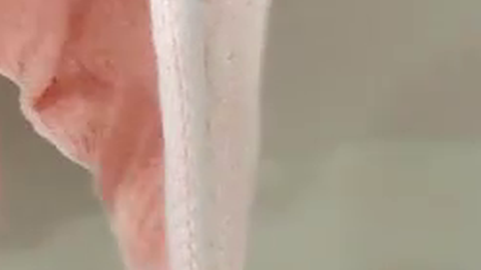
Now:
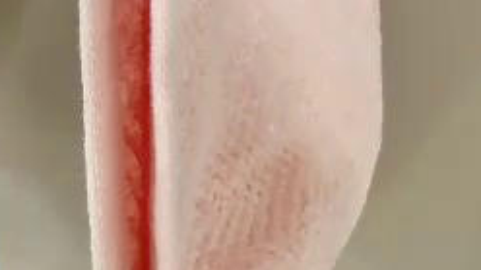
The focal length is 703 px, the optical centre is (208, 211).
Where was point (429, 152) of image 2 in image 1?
[339, 102]
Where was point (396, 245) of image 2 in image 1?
[307, 208]
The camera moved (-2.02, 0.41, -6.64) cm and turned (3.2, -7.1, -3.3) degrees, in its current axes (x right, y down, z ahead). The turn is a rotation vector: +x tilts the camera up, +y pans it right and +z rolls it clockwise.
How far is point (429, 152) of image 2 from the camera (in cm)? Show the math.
In image 1: (339, 102)
Lens distortion: too large to triangulate
Depth ≈ 53.0 cm
